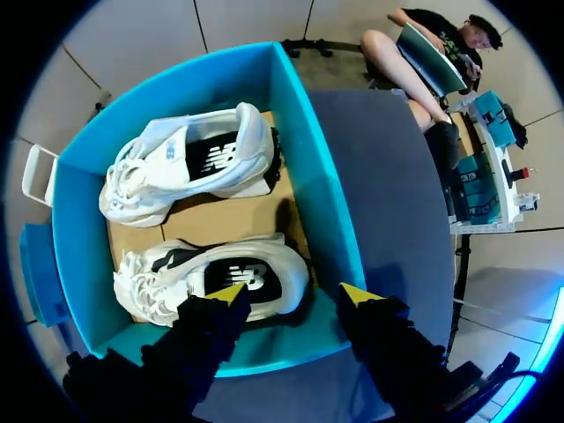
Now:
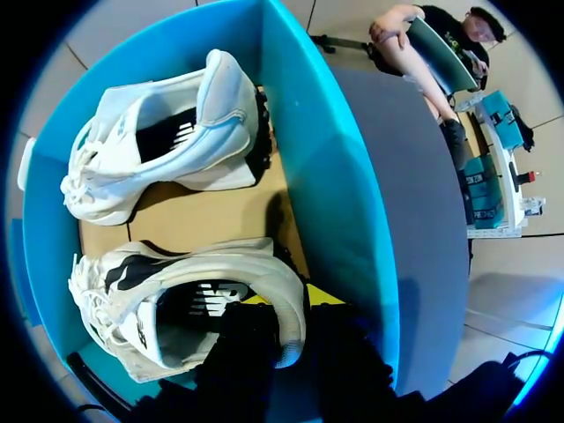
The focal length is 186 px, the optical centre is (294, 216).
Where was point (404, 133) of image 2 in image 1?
[389, 144]
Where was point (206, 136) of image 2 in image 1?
[242, 165]
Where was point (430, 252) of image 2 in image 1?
[412, 244]
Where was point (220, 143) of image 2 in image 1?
[250, 168]
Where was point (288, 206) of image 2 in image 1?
[295, 208]
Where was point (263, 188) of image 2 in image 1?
[274, 194]
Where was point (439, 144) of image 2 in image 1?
[422, 151]
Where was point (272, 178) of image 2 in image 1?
[282, 187]
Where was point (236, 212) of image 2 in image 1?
[255, 214]
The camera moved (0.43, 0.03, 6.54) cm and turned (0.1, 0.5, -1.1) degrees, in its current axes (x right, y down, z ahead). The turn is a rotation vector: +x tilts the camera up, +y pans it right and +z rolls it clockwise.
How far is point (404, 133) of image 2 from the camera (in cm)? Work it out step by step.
Match in image 1: (389, 144)
Lens distortion: too large to triangulate
Depth ≈ 23.4 cm
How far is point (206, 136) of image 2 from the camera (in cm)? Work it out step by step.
Match in image 1: (242, 165)
Lens distortion: too large to triangulate
Depth ≈ 9.4 cm
